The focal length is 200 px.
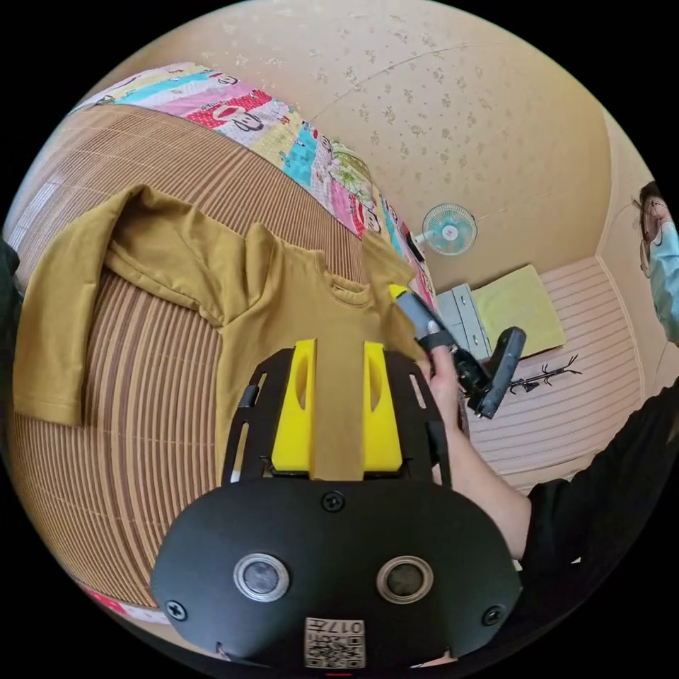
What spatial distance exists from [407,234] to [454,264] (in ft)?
2.475

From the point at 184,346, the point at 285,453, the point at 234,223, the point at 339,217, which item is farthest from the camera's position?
the point at 339,217

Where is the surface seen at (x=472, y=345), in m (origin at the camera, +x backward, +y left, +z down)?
(-1.650, -1.226, -0.020)

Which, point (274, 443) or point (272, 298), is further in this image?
point (272, 298)

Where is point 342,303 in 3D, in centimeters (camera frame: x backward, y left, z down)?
(-38.9, -0.1, -8.6)

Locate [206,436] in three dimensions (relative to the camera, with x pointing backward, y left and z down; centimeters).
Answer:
(-15.6, 13.2, 8.6)

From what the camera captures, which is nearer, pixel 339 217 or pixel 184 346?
pixel 184 346

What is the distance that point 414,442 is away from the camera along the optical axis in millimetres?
68

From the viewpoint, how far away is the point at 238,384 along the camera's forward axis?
18.9cm

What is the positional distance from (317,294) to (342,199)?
1.694ft

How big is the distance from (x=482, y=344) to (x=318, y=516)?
2.024m

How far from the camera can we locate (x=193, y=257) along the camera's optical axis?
0.564 ft

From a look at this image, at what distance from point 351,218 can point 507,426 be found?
2437 millimetres

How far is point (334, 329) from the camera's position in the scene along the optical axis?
1.138 ft

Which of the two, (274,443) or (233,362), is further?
(233,362)

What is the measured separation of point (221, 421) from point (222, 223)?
262mm

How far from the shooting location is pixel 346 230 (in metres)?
0.529

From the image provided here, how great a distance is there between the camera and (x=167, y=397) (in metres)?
0.139

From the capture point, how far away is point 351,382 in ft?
1.118

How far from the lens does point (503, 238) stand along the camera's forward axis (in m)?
1.227

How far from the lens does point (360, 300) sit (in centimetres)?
43.8

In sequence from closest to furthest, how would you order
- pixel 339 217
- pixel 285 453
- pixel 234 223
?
pixel 285 453 < pixel 234 223 < pixel 339 217

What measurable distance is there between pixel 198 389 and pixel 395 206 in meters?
1.442
